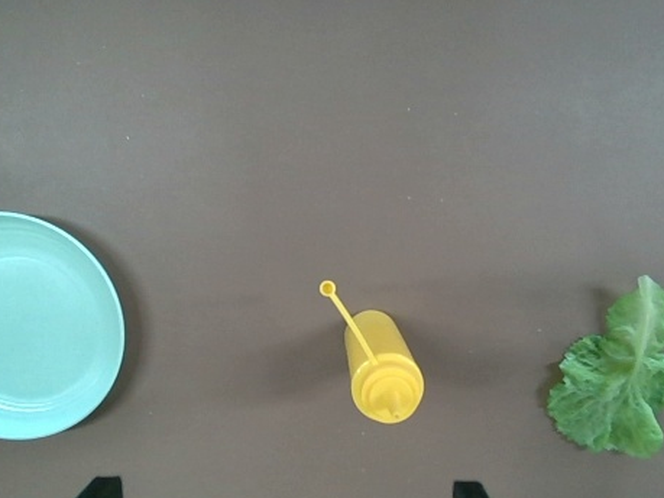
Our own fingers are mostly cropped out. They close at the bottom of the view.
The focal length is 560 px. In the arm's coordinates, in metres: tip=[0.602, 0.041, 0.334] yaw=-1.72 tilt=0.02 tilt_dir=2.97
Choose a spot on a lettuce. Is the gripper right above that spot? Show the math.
Lettuce: at (618, 372)
Going straight down, the gripper lands at: (314, 305)
Offset right in the picture ≈ 0.267 m
Offset up in the picture ≈ -0.061 m
Picture right, in the arm's axes = (cos(yaw), sin(yaw)) = (cos(-1.72), sin(-1.72)) = (-0.149, -0.989)
Picture up, in the arm's axes = (-sin(yaw), cos(yaw)) = (0.989, -0.149)
Move = offset right · picture right + offset up · picture up = 0.267 · (-0.149, -0.989) + (-0.061) · (0.989, -0.149) = (-0.100, -0.255) m
Goal = tip + move = (0.602, 0.041) + (-0.100, -0.255) = (0.502, -0.214) m
Distance to move = √((-0.100)² + (-0.255)²) = 0.274 m
Lined up (within 0.02 m)? 0.274 ≥ 0.02, so no
